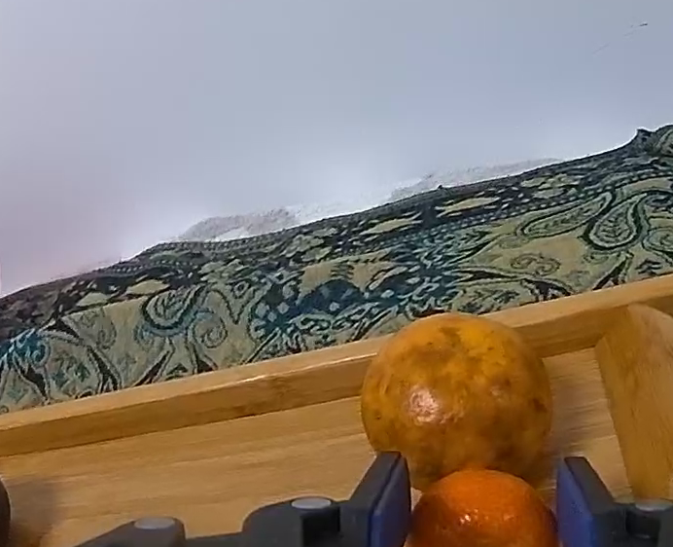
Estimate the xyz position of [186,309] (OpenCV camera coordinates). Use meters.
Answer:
(-0.076, 0.018, 0.359)

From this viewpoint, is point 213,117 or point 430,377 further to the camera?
point 213,117

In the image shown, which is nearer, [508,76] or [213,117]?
[508,76]

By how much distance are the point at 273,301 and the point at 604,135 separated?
0.286 metres

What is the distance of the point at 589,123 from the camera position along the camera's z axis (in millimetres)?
492

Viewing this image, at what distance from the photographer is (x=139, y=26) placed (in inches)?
20.38

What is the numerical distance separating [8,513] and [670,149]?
388 mm

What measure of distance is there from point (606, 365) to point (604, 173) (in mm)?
210

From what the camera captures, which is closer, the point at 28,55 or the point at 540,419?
the point at 540,419

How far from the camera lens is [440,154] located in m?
0.523

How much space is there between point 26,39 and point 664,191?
491 millimetres

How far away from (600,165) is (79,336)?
320mm

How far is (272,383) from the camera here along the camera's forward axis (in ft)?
0.869

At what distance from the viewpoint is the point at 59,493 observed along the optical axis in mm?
268

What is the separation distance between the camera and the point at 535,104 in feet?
1.621

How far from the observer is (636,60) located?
1.525 feet

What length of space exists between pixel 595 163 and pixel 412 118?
0.142m

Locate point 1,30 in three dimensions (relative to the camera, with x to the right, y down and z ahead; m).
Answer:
(-0.287, -0.199, 0.536)

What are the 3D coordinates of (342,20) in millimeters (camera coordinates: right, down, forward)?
(0, -177, 491)

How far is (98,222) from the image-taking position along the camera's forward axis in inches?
23.86

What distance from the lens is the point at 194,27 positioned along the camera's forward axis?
0.512 m

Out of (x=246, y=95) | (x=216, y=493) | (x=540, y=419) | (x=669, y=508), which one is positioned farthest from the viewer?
(x=246, y=95)

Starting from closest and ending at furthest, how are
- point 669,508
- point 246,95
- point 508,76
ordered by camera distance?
point 669,508 < point 508,76 < point 246,95
